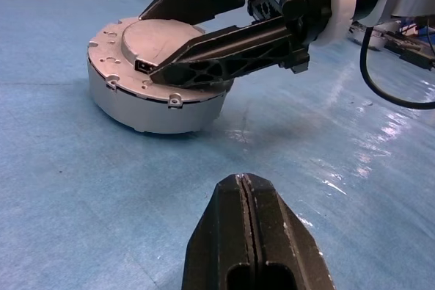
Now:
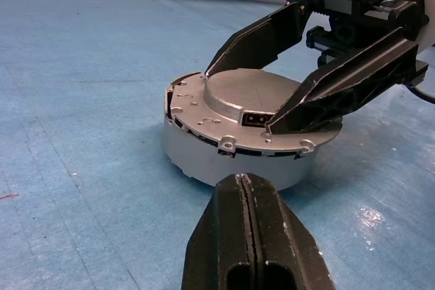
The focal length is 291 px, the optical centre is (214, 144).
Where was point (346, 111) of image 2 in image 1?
moved
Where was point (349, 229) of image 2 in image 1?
hidden
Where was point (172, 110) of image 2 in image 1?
moved
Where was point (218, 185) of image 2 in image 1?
on the gripper
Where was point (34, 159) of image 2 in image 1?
out of view
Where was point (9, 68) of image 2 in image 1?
out of view
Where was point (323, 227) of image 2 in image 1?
out of view
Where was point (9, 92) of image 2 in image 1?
out of view
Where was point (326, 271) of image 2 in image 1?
on the gripper
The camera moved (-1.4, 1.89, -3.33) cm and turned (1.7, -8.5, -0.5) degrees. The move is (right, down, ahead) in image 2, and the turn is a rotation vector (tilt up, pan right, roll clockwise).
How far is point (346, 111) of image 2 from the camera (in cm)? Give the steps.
In image 1: it moved, so can't triangulate
Estimated depth ~ 12.9 cm
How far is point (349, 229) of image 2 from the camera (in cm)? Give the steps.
In image 1: hidden, so can't triangulate
Estimated depth ~ 14.7 cm
